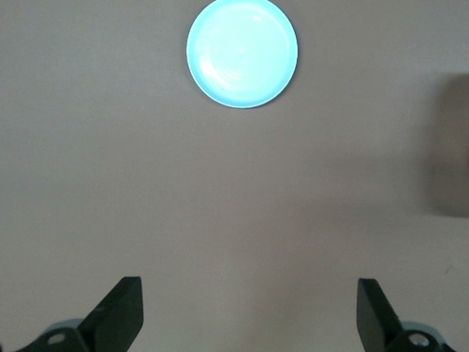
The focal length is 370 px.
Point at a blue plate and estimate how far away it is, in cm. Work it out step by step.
Position in the image: (243, 49)
Opposite edges: (186, 51), (297, 51)
Apparent span = 297 - 186 = 111 px
True span ~ 18.4 cm
Distance from the camera = focal length * true span / apparent span = 370 * 18.4 / 111 = 61.3 cm
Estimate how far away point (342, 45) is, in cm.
62.3
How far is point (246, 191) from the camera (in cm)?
66.1
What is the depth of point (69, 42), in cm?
62.2
